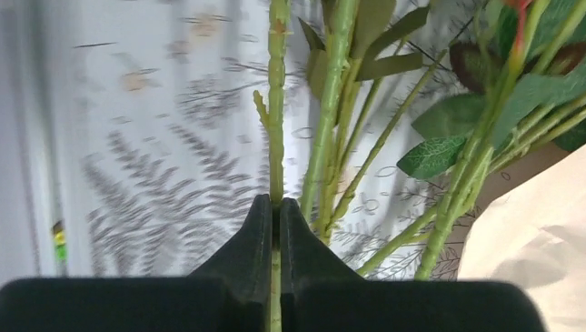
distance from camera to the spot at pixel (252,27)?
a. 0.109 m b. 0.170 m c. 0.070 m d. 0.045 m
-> b.
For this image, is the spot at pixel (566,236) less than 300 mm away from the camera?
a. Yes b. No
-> a.
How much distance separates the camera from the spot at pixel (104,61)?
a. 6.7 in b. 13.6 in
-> a.
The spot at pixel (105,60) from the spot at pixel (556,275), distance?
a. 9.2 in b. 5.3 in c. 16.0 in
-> a.
